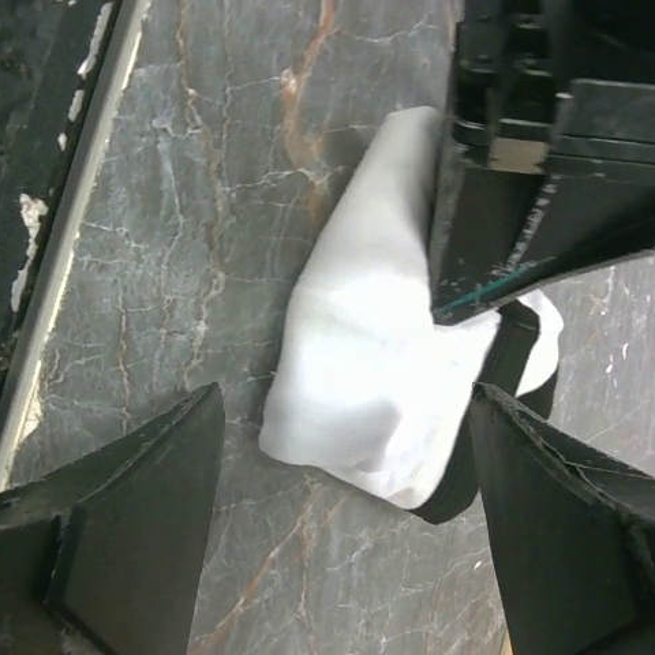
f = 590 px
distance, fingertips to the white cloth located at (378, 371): 2.9 cm
